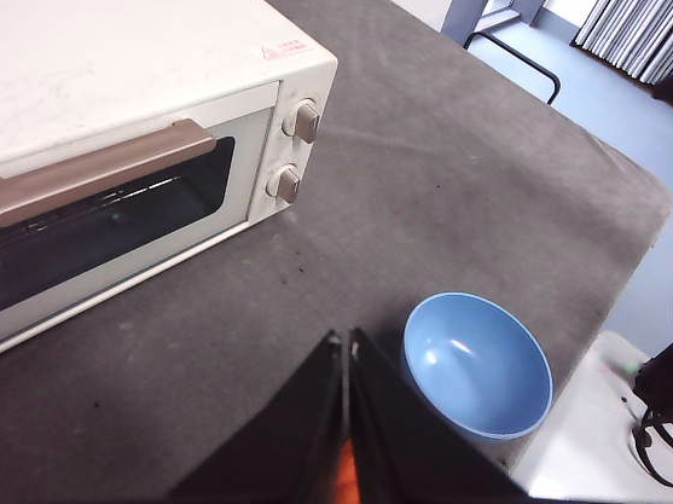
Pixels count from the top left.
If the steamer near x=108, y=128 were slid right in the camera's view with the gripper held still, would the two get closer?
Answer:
yes
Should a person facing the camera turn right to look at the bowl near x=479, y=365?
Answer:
no
